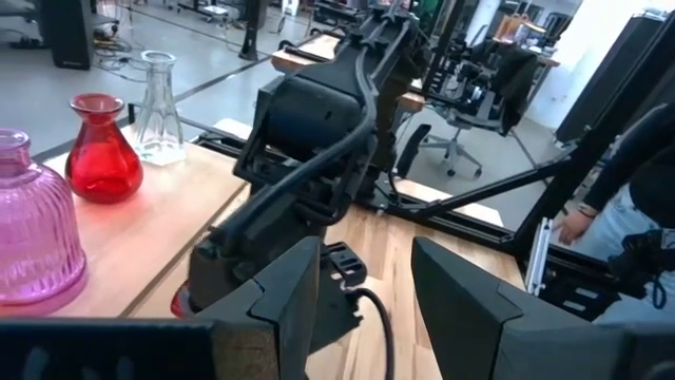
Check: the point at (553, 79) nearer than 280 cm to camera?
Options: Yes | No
No
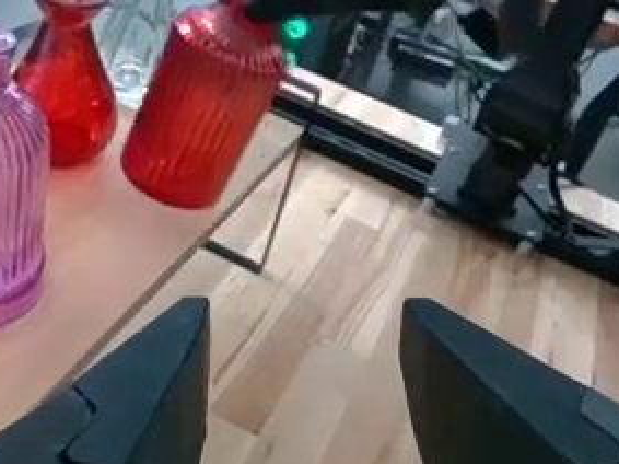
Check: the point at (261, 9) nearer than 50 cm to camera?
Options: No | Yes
Yes
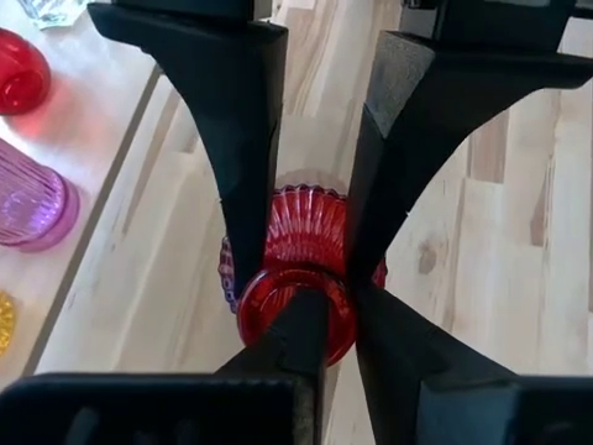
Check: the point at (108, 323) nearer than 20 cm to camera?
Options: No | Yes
No
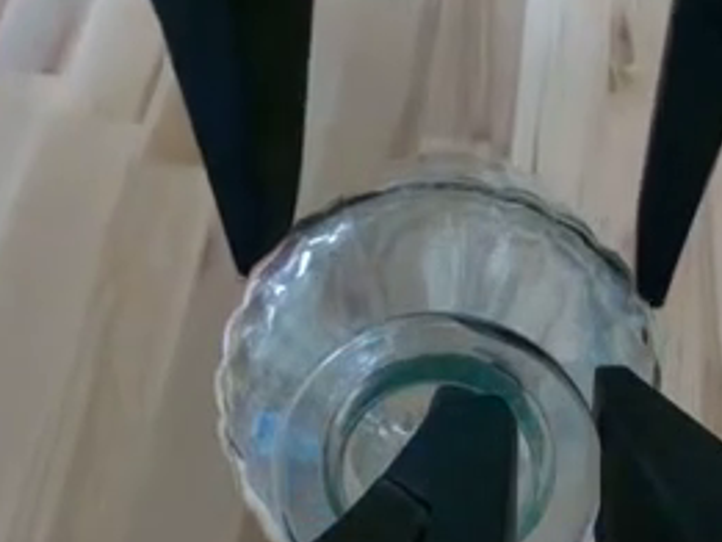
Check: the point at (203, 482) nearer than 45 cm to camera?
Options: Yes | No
Yes
